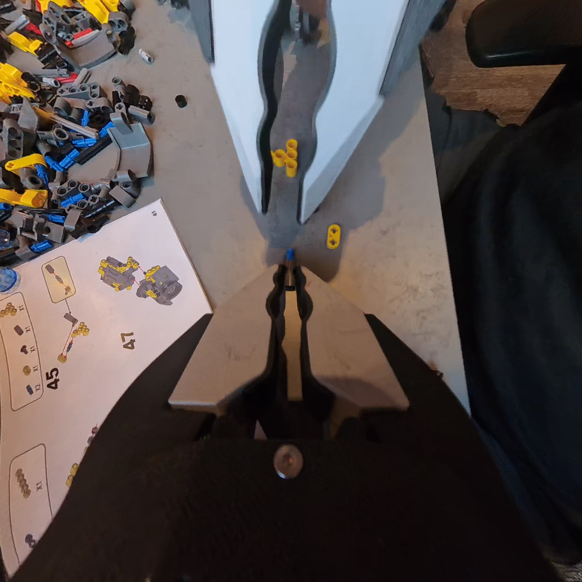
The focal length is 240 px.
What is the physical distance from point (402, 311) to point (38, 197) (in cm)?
25.1

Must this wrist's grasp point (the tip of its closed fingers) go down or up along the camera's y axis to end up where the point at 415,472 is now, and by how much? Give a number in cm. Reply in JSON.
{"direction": "down", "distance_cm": 5.1}

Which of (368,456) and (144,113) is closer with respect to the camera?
(368,456)

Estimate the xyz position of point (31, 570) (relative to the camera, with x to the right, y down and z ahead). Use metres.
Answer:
(-0.043, 0.046, 0.040)

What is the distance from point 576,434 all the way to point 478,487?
0.157 m

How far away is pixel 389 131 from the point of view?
0.573 feet

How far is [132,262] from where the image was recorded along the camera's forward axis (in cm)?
15.9

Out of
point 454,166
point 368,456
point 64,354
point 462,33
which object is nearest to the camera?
point 368,456

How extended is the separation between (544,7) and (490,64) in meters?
0.060

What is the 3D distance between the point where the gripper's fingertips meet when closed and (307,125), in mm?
109

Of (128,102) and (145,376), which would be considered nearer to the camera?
(145,376)

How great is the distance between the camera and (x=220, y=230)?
16.3 cm

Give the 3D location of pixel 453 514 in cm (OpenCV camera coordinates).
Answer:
(2.9, 3.9, 4.3)

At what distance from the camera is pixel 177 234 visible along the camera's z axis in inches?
6.40

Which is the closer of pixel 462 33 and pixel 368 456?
pixel 368 456

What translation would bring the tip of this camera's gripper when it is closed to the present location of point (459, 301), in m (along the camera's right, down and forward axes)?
(0.131, 0.023, 0.036)

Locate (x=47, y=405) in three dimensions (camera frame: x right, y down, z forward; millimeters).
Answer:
(-138, 65, 139)

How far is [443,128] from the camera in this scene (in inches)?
10.59

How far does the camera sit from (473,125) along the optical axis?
0.881 ft

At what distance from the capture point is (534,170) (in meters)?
0.161

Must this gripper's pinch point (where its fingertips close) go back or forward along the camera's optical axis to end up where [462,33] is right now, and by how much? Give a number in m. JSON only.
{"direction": "forward", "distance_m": 0.886}

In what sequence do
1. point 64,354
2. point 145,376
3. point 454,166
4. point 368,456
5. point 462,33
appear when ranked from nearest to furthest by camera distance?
point 368,456, point 145,376, point 64,354, point 454,166, point 462,33

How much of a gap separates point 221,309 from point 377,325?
0.198 ft

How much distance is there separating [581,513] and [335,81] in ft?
1.072

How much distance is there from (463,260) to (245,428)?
0.199m

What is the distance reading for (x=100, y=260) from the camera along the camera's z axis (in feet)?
0.525

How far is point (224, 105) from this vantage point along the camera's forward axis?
10.8 cm
